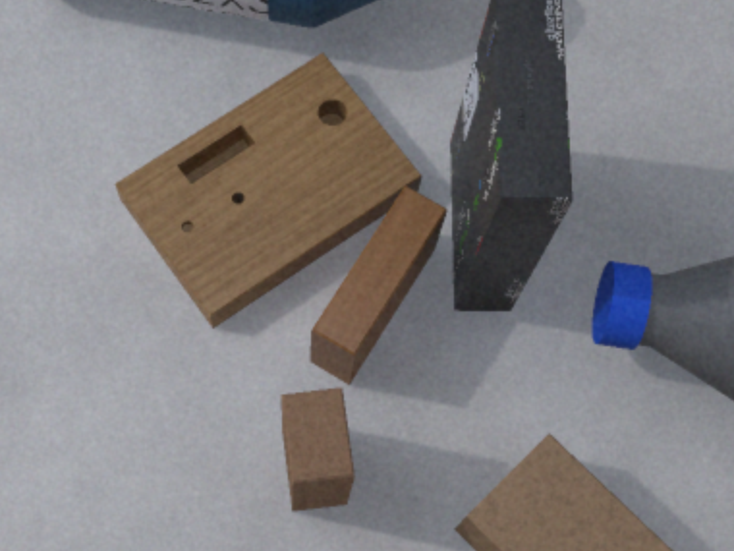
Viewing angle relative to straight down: 20 deg
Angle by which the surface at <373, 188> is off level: 0 deg
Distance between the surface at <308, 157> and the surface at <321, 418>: 5 inches
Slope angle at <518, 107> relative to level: 0 deg
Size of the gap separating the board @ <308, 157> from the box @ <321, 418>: 2 inches
